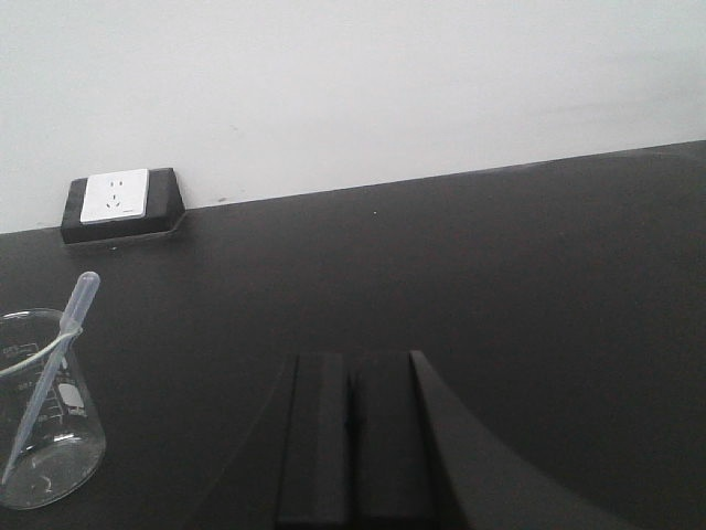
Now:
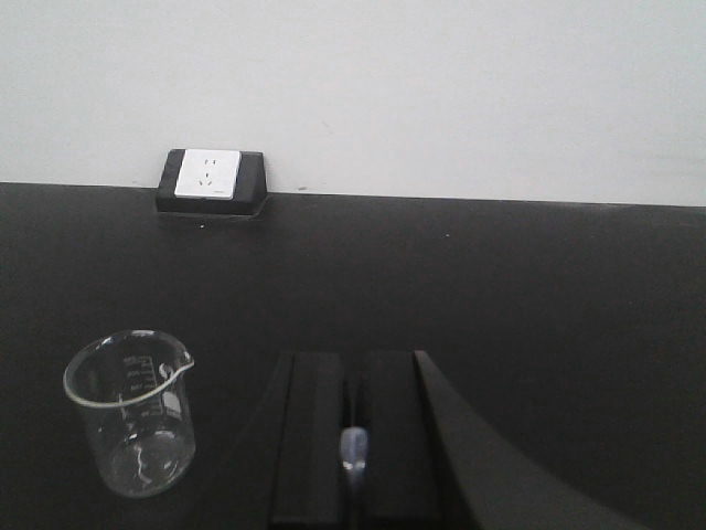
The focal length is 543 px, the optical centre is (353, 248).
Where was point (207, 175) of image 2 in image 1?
[115, 196]
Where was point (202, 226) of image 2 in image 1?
[114, 248]
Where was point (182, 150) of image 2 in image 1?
[85, 179]
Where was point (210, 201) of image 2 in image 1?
[120, 222]
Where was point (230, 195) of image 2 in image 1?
[141, 213]
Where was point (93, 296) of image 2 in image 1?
out of view
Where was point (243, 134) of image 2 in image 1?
[148, 153]
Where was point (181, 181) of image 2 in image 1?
[86, 208]
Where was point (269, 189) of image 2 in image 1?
[186, 206]
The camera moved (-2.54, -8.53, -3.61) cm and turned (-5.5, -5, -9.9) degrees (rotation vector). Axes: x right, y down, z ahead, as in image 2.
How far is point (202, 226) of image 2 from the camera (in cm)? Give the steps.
In image 1: (114, 248)
Lens distortion: small
With the camera's turn undone = (114, 248) rotated by (5.5, 5, 9.9) degrees = (175, 161)
Disparity in y = 161 - 226 = -65 px
Pixels from centre = 161 - 248 = -87 px
Depth = (focal length · move down - pixels from centre · move ahead) / disparity = (543 · (-8.53) - (-87) · (-3.61)) / (-65) = (-4631.79 - 314.07) / (-65) = -4945.86 / (-65) = 76.1 cm
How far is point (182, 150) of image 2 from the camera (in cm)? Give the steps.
In image 1: (85, 179)
Lens distortion: small
With the camera's turn undone = (85, 179) rotated by (5.5, 5, 9.9) degrees = (156, 88)
Disparity in y = 88 - 150 = -62 px
Pixels from centre = 88 - 248 = -160 px
Depth = (focal length · move down - pixels from centre · move ahead) / disparity = (543 · (-8.53) - (-160) · (-3.61)) / (-62) = (-4631.79 - 577.6) / (-62) = -5209.39 / (-62) = 84.0 cm
